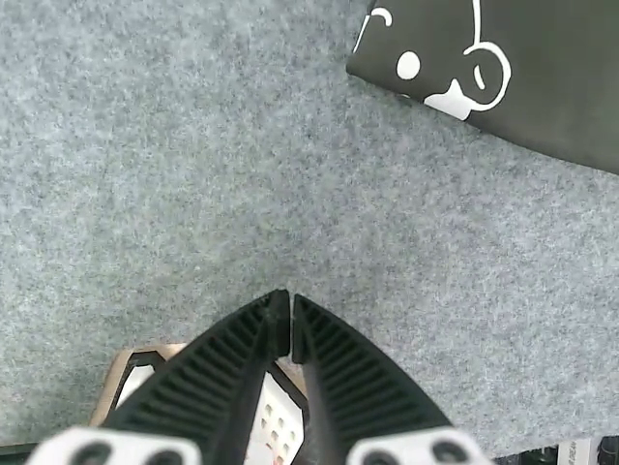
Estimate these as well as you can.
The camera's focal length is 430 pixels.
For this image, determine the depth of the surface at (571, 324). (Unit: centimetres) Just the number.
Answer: 24.9
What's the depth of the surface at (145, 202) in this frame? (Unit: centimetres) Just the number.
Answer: 21.5
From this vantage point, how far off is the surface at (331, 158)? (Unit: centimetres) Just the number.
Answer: 21.4
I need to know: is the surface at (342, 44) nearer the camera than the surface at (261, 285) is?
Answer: yes
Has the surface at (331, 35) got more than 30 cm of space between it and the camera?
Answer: no
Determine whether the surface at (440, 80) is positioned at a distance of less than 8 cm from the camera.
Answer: no
